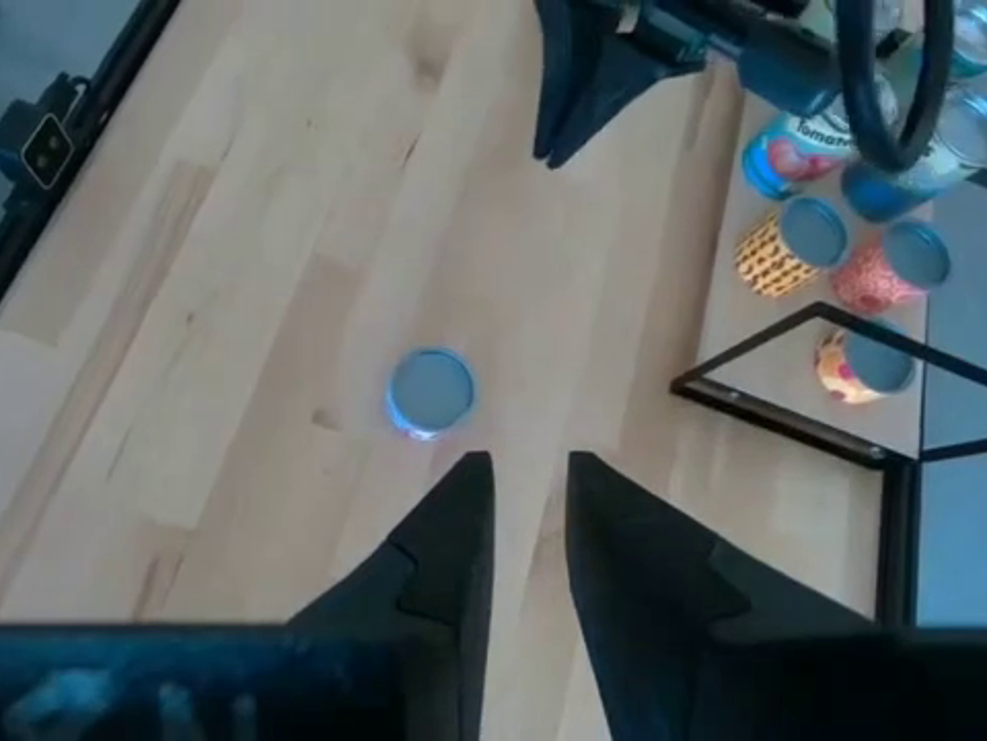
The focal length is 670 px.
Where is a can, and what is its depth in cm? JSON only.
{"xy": [428, 392], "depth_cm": 50.6}
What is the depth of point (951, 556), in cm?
151.8
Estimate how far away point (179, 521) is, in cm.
45.6
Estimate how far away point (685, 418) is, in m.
0.557
